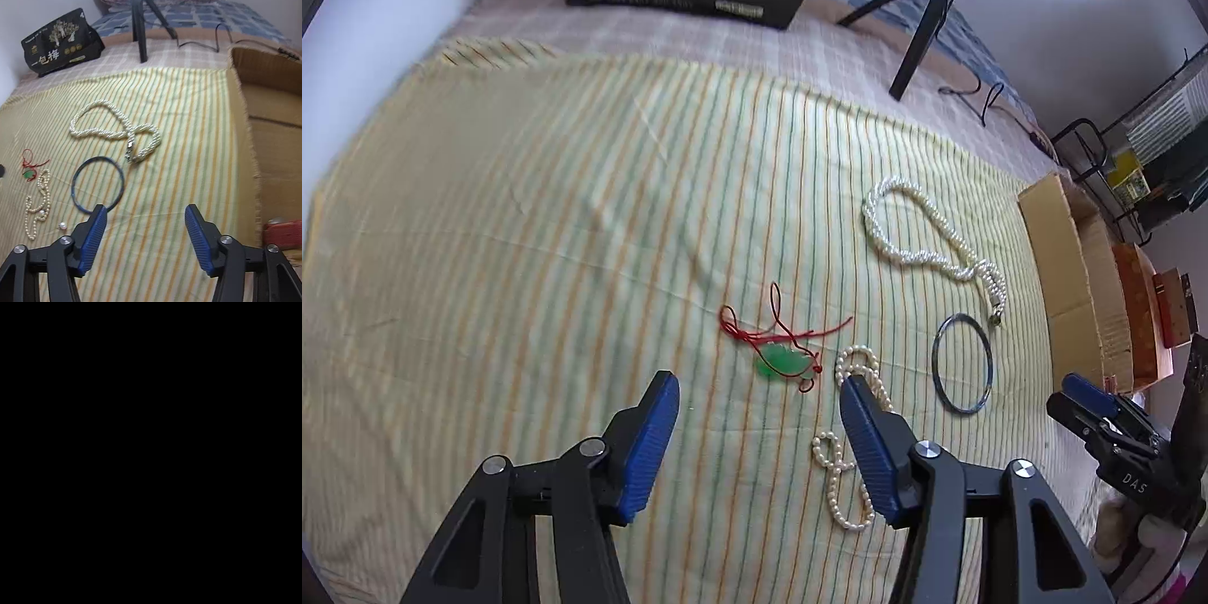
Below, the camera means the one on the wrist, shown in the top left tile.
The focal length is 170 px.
the tripod at column 140, row 24 farther than the spot at column 13, row 177 by	5.5 cm
the striped cloth at column 163, row 152 depth	18.8 cm
line length the striped cloth at column 163, row 152 to the spot at column 49, row 198	15.9 cm
the spot at column 155, row 167 vs the spot at column 231, row 190 nearer camera	the spot at column 231, row 190
closest between the spot at column 183, row 196 and the spot at column 180, row 55	the spot at column 183, row 196
3D distance between the spot at column 180, row 55 and the tripod at column 140, row 24	10.8 cm
